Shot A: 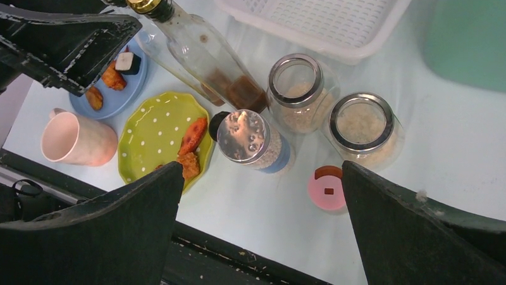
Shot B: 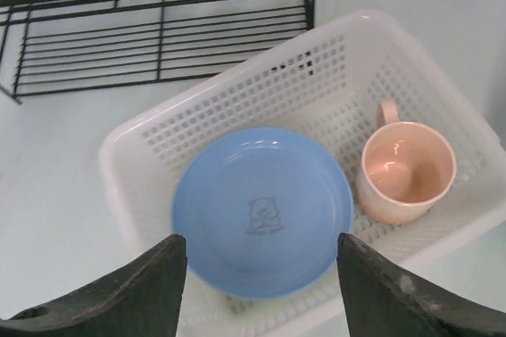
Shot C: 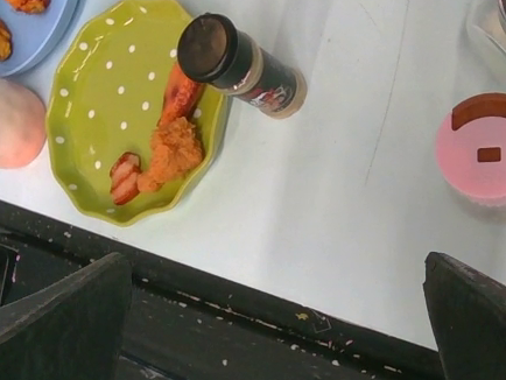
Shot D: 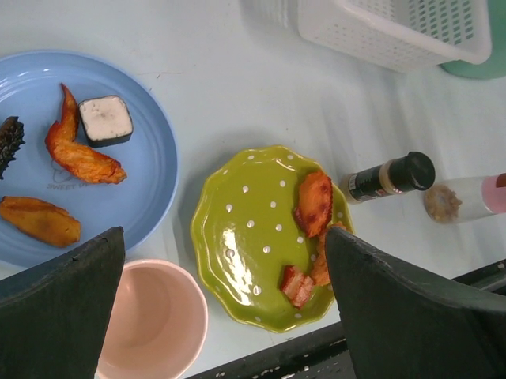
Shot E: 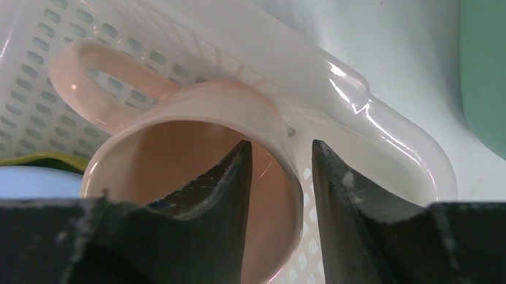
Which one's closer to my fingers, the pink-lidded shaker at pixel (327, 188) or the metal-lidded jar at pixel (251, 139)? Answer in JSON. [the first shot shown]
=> {"answer": "metal-lidded jar"}
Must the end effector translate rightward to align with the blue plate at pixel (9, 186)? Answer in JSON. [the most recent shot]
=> {"answer": false}
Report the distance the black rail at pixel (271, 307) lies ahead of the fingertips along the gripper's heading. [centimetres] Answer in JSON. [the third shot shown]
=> {"answer_cm": 10.0}
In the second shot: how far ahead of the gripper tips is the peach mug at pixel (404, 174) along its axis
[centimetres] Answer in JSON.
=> {"answer_cm": 22.2}
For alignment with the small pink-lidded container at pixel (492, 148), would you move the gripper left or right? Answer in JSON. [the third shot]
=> {"answer": "right"}
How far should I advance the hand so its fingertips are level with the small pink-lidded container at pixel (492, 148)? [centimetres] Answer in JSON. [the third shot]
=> {"answer_cm": 7.5}
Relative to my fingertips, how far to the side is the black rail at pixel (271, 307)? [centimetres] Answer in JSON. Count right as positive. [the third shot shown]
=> {"right_cm": -0.6}
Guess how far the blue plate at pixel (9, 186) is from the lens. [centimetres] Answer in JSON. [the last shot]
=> {"answer_cm": 17.1}
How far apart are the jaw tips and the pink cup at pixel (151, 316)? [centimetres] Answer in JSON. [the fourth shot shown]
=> {"answer_cm": 20.3}
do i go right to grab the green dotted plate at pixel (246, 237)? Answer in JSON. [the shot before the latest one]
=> {"answer": true}
